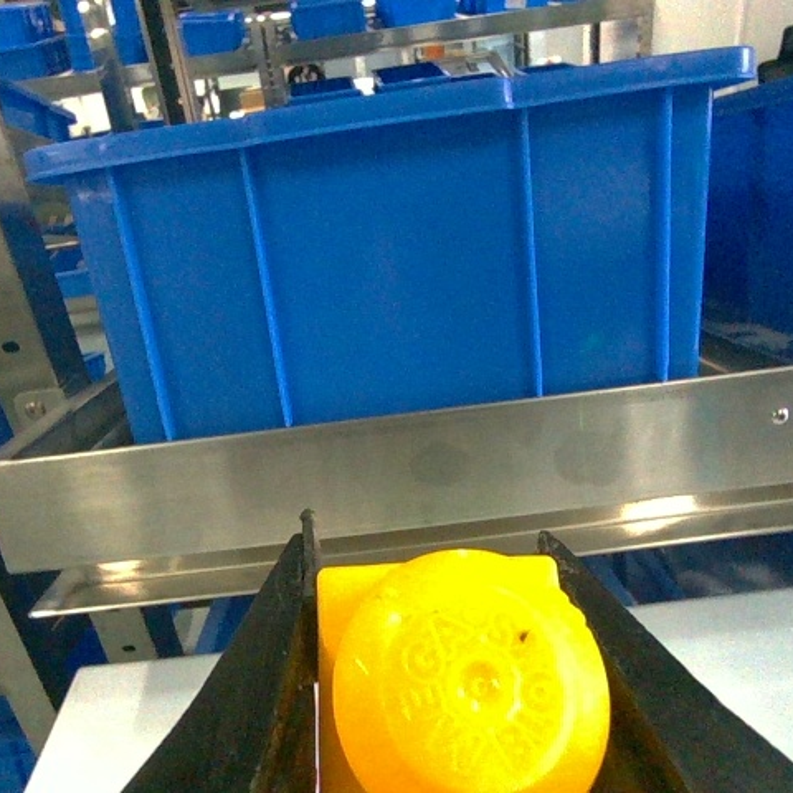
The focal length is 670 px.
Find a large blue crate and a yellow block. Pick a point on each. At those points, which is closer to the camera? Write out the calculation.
Large blue crate: pixel (474, 240), depth ≈ 32.6 cm
Yellow block: pixel (465, 684), depth ≈ 6.4 cm
Comparison: 6.4 < 32.6
Answer: yellow block
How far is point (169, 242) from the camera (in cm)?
32.9
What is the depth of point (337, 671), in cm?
6.8
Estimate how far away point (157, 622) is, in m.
0.587
